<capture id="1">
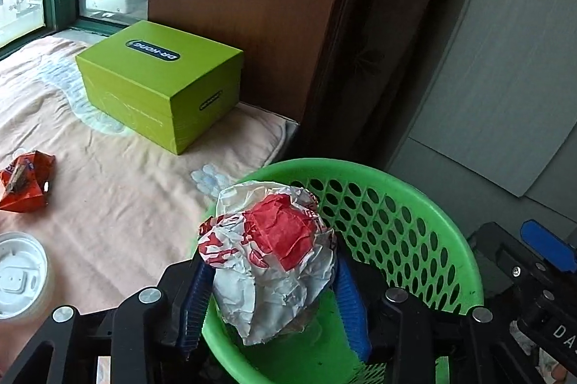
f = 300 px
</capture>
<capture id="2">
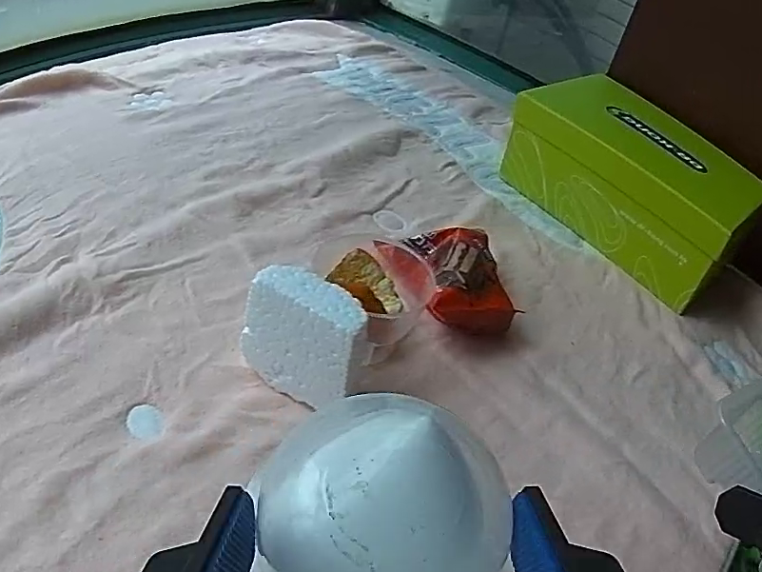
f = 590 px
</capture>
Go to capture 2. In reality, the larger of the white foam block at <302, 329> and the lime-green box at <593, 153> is the lime-green box.
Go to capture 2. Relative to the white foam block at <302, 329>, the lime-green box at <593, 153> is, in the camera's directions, 0.20 m to the right, 0.14 m up and 0.16 m forward.
